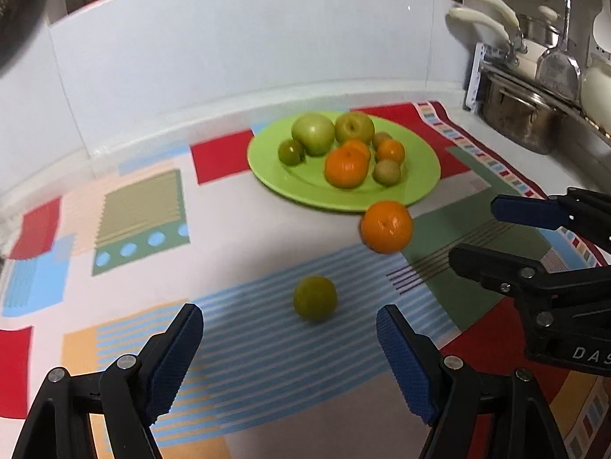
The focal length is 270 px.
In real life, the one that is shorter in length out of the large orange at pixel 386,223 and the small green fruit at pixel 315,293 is the small green fruit.
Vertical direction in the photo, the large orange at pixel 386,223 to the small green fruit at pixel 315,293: down.
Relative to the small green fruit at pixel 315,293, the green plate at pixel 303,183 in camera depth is farther.
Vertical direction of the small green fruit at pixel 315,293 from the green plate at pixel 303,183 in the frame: down
